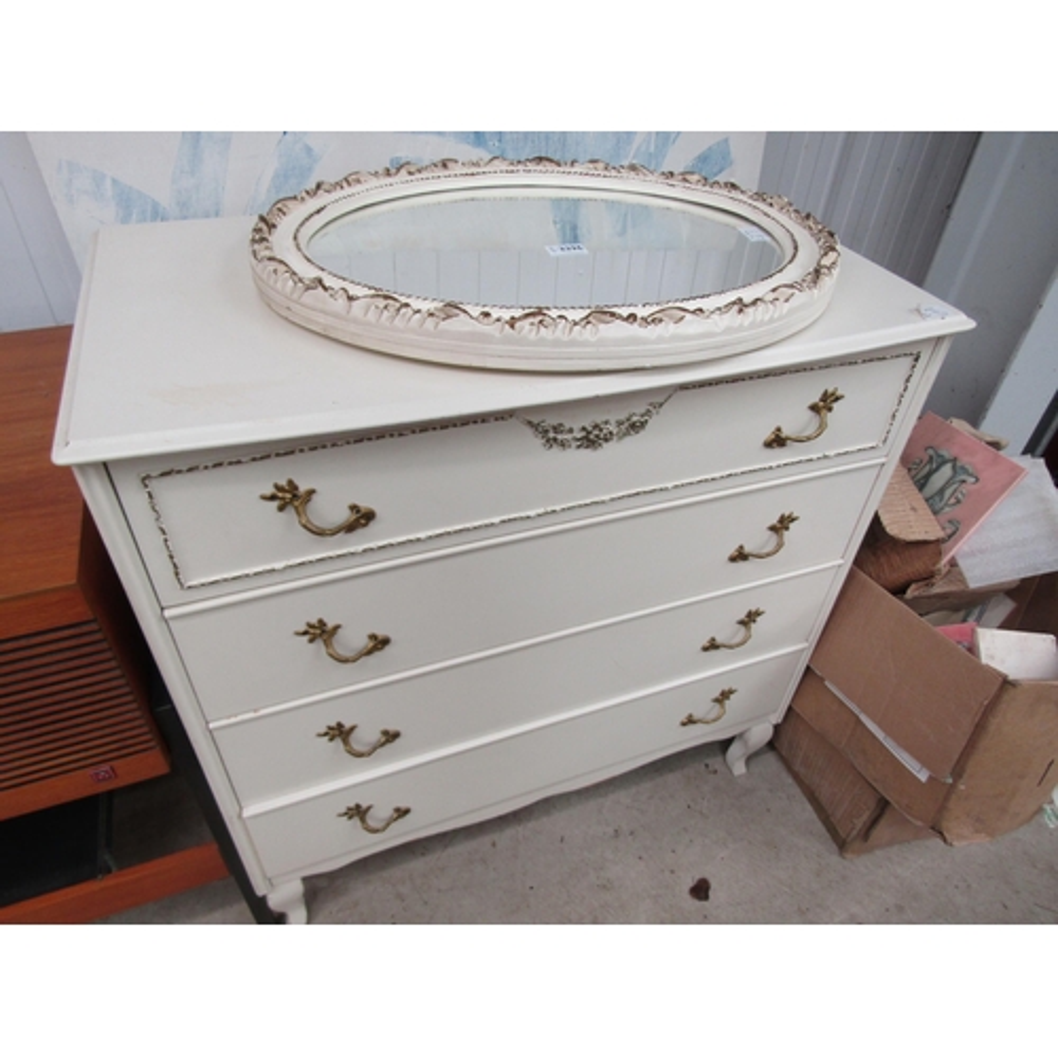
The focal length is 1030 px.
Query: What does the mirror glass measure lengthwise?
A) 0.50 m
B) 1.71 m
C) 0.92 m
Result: A) 0.50 m
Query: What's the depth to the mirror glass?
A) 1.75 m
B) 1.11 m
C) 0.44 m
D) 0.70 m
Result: B) 1.11 m
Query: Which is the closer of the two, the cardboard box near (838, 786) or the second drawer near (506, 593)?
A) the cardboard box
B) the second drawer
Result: B) the second drawer
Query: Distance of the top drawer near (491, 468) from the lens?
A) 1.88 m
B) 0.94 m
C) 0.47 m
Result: B) 0.94 m
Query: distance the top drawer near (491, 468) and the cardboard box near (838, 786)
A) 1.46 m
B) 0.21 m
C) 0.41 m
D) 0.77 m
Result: D) 0.77 m
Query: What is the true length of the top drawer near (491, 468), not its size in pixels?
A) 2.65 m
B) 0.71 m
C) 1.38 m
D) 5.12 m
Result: B) 0.71 m
